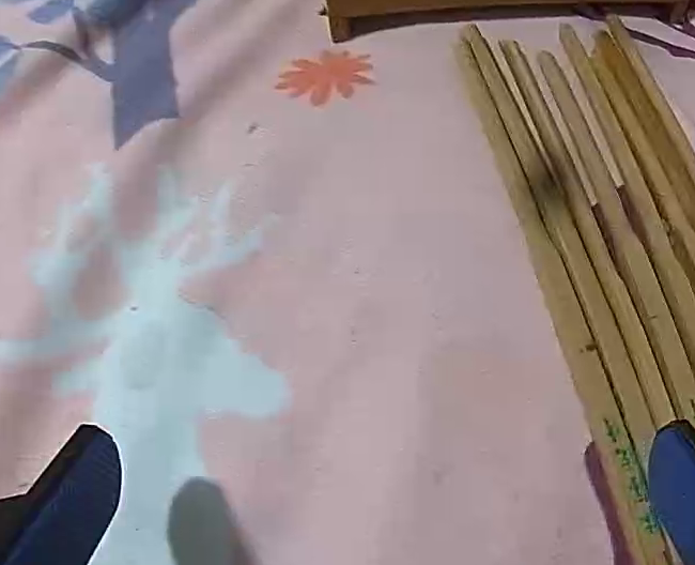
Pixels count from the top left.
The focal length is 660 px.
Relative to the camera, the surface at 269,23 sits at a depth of 22.2cm.
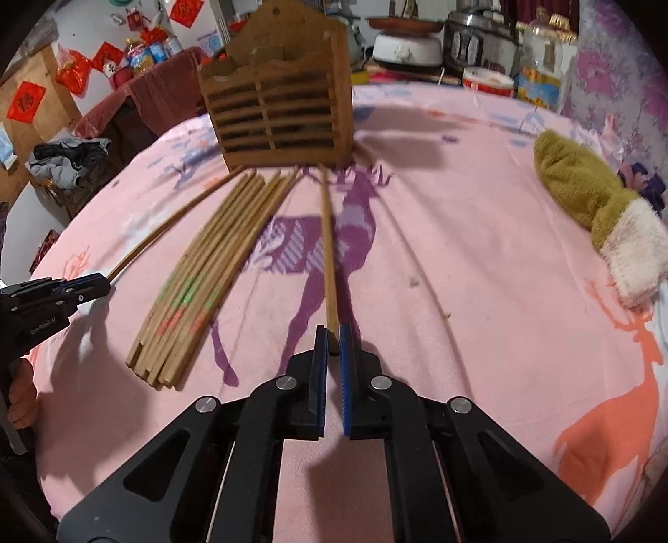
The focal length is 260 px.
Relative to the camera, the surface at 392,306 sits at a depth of 13.9cm.
